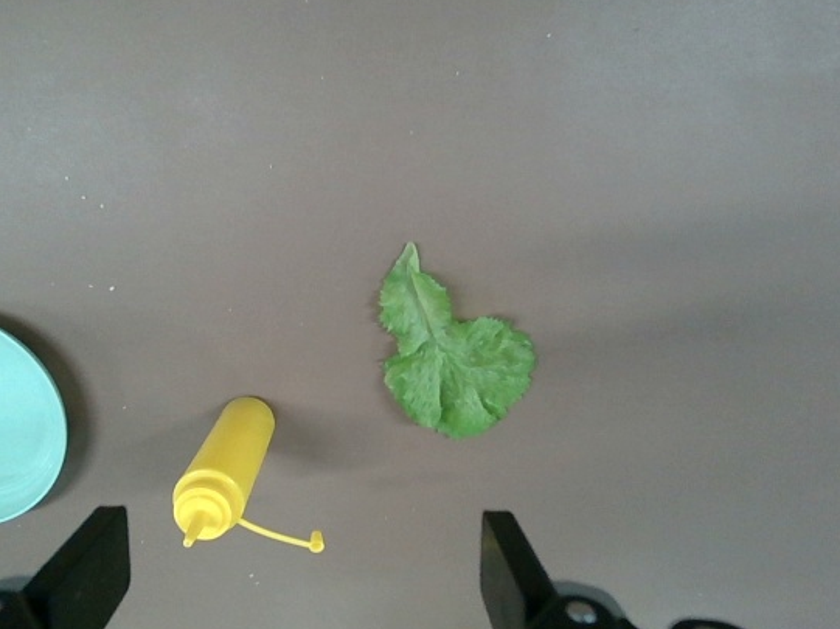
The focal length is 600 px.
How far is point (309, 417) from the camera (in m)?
0.53
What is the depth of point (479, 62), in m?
0.46
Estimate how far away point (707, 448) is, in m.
0.52
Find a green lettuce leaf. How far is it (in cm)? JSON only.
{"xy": [458, 373], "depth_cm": 50.3}
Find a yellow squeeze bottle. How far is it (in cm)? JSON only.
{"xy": [213, 489], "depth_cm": 38.3}
